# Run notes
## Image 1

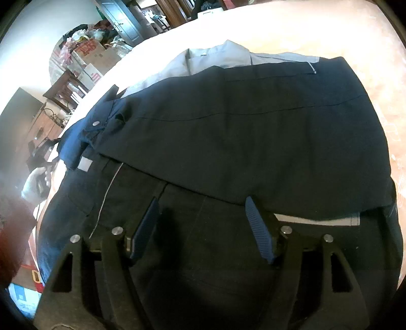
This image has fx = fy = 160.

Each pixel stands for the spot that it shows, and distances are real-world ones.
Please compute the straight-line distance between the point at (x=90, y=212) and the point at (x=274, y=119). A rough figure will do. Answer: Approx. 219 mm
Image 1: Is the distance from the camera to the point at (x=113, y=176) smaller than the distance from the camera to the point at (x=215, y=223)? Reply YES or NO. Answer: NO
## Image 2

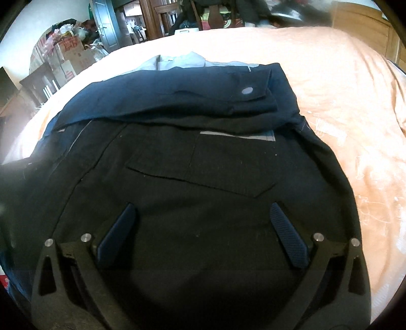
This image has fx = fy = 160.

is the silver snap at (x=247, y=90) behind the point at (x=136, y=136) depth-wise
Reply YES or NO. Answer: YES
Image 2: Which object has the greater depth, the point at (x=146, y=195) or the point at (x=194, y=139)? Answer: The point at (x=194, y=139)
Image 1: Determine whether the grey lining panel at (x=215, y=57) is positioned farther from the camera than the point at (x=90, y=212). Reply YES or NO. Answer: YES
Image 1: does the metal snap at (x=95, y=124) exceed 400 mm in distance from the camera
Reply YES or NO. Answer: NO
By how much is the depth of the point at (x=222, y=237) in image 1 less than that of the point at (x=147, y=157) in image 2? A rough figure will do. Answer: 31 mm
